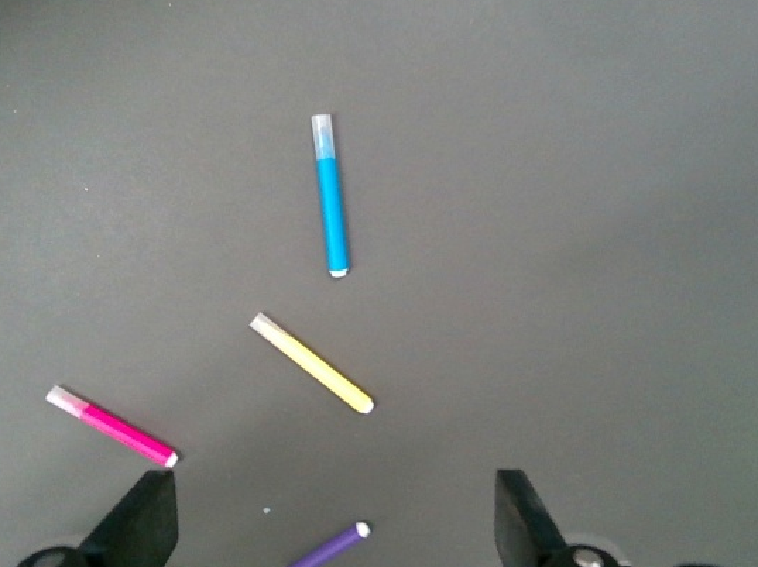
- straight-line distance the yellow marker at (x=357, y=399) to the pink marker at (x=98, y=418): 246 mm
